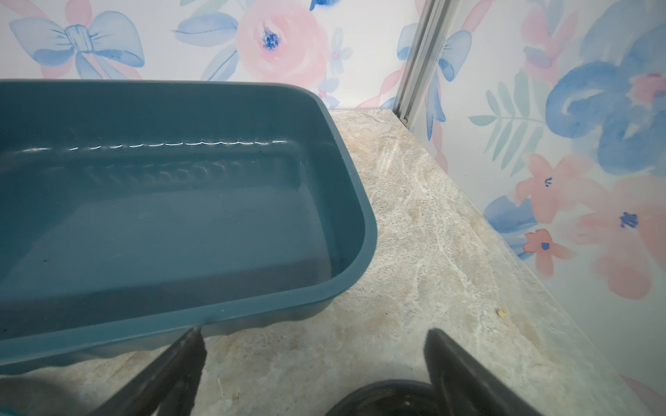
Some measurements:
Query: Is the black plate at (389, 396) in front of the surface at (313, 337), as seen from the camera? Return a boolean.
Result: true
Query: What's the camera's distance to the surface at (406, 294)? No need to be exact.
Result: 199mm
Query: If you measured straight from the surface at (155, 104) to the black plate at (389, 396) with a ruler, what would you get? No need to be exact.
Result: 328mm
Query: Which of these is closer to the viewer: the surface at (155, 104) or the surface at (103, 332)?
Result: the surface at (103, 332)
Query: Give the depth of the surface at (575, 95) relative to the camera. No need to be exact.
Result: 219mm
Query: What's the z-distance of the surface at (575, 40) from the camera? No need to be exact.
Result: 216mm
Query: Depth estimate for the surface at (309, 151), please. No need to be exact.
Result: 295mm
